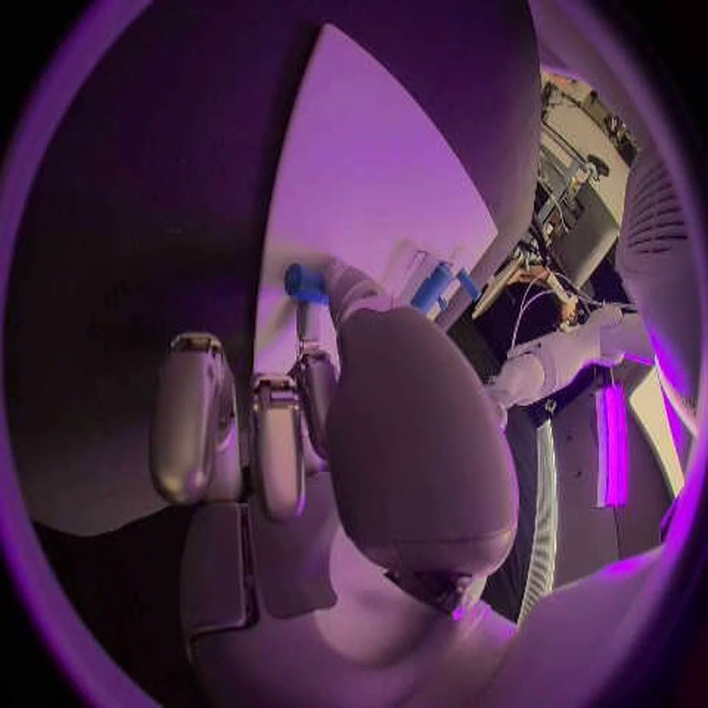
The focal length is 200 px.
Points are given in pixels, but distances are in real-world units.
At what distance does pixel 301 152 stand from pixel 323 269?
0.192 feet

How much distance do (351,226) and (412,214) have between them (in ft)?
0.179

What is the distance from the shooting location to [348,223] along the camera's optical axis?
102mm

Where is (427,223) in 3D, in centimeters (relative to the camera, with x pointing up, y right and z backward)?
(8.6, 6.4, -14.5)

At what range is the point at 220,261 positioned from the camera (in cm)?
7.5

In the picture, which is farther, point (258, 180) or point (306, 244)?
point (306, 244)

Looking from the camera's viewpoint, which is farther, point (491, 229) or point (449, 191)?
point (491, 229)

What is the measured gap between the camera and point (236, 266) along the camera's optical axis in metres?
0.082

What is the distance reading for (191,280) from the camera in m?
0.070

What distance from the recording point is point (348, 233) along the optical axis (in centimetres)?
10.8

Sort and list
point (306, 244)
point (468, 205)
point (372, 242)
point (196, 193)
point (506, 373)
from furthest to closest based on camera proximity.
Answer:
point (506, 373), point (468, 205), point (372, 242), point (306, 244), point (196, 193)

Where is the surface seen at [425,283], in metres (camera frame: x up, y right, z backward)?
(0.054, 0.074, -0.181)

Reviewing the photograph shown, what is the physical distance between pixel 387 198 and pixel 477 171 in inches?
4.43

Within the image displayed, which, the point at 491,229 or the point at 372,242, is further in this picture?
the point at 491,229

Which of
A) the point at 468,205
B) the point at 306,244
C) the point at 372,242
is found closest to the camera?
the point at 306,244

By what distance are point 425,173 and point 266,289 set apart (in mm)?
115

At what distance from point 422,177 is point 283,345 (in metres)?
0.137

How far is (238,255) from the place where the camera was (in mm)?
79

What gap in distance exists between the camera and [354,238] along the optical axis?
0.372ft

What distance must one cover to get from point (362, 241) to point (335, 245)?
2.0 centimetres

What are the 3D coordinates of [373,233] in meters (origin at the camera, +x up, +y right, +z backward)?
(0.062, 0.016, -0.120)

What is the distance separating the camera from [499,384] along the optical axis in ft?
1.185

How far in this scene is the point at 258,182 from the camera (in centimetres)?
6.3
